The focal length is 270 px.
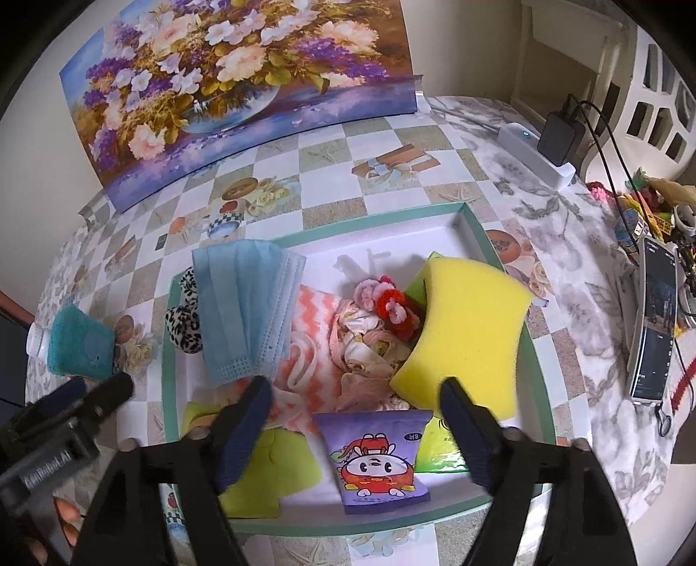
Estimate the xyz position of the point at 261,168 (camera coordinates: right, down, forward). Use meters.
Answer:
(-0.125, -0.189, 0.315)

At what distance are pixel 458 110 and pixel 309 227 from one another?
335 mm

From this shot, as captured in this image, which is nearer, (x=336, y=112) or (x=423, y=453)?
(x=423, y=453)

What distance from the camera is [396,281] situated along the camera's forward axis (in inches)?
8.69

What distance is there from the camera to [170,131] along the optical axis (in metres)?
0.286

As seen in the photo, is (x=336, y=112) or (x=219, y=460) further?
(x=336, y=112)

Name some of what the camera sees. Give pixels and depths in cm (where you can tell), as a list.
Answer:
- leopard-print scrunchie [185, 322]: 16.4 cm
- purple snack packet [376, 462]: 12.5 cm
- blue face mask [243, 304]: 15.0 cm
- yellow sponge [470, 322]: 14.3 cm
- power strip [539, 149]: 23.3 cm
- flower painting [243, 82]

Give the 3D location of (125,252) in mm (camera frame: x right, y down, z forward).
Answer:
(-367, -87, 310)

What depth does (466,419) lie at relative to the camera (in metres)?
0.081

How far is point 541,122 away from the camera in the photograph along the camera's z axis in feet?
0.985

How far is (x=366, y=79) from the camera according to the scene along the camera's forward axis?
28.3cm

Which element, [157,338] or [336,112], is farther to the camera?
[336,112]

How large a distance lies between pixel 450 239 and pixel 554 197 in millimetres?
175

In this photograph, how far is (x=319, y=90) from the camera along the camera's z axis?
0.291 meters

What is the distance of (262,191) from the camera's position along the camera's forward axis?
11.53 inches

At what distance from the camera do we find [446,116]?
32.0 centimetres

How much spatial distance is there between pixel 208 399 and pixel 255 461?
0.236 feet

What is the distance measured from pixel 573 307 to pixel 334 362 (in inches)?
8.80
